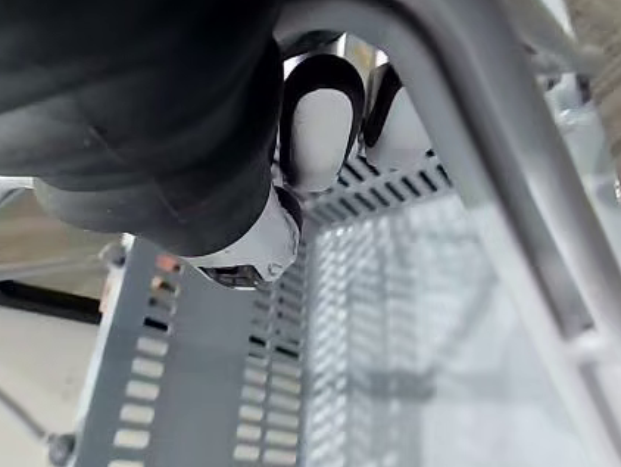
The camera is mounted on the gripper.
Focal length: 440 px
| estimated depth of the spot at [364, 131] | 11.0 cm |
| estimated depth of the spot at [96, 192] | 6.5 cm |
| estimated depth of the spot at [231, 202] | 7.7 cm |
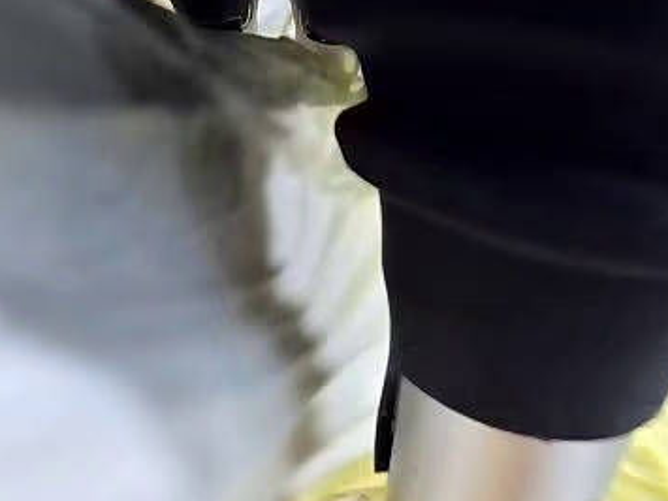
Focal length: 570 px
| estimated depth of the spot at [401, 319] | 10.7 cm |
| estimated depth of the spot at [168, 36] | 14.1 cm |
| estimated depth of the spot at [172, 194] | 14.3 cm |
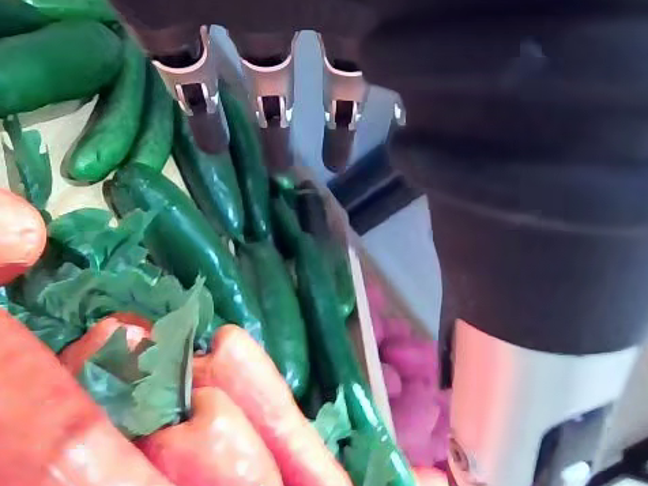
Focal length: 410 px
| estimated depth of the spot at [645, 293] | 6.0 cm |
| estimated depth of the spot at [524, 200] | 5.2 cm |
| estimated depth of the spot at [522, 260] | 5.9 cm |
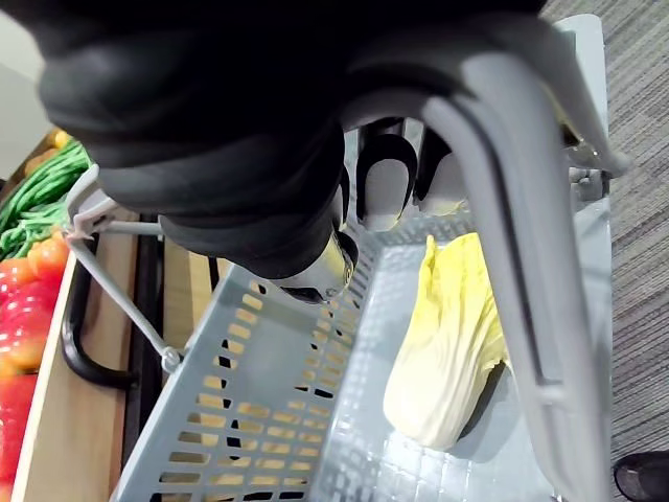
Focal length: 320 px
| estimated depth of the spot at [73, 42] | 4.1 cm |
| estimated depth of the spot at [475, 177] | 6.1 cm |
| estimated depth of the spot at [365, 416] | 32.7 cm |
